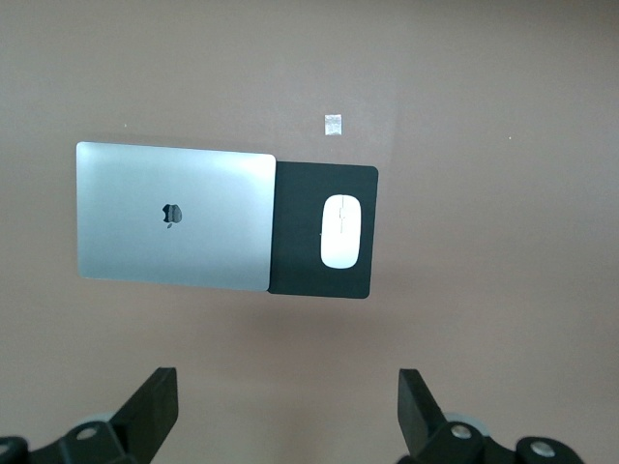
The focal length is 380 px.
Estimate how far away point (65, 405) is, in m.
0.633
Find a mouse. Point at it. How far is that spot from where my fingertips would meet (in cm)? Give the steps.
Where the fingertips would meet: at (289, 377), depth ≈ 16.4 cm
Mouse: at (340, 236), depth ≈ 57.7 cm
Forward = object depth - fingertip depth = 57.7 - 16.4 = 41.3 cm
Right of the fingertips ≈ 5.4 cm
Down from the fingertips ≈ -6.2 cm
Total distance = sqrt(forward^2 + right^2 + down^2) = sqrt(41.3^2 + 5.4^2 + (-6.2)^2) = 42.1 cm
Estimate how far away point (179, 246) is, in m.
0.569
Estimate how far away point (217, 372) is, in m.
0.618
